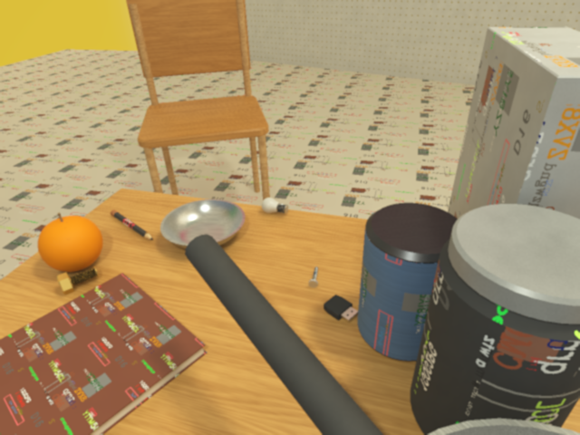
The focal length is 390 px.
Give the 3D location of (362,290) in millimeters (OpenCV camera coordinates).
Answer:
(58, 58, 316)

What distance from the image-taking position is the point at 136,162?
223.5cm

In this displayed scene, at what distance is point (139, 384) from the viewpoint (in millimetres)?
299

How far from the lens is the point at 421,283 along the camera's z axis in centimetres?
27.0

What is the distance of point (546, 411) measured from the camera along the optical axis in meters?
0.203

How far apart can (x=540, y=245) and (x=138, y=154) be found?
239.7 centimetres

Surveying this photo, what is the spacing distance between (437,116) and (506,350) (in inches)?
109.07

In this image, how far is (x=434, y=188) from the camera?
187.3cm

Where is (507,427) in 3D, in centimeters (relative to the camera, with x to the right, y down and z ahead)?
(10.0, 9.6, 18.0)

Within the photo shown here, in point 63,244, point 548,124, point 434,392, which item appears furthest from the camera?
point 63,244

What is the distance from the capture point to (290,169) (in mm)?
2088

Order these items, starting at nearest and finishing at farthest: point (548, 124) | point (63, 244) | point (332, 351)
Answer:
point (548, 124), point (332, 351), point (63, 244)

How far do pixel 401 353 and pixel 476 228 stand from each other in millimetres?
143

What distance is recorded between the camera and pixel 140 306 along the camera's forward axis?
367 millimetres

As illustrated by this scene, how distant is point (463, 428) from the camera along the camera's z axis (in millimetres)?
179

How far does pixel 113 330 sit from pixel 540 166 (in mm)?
345

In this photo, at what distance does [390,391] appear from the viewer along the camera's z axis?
0.980 feet

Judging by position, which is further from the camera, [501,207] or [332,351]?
[332,351]

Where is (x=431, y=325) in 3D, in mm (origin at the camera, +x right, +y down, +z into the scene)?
(83, 64, 231)

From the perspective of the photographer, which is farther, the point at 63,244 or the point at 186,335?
the point at 63,244

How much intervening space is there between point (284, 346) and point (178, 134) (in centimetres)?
120.9

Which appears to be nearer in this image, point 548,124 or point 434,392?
point 548,124

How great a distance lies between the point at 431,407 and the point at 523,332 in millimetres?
98
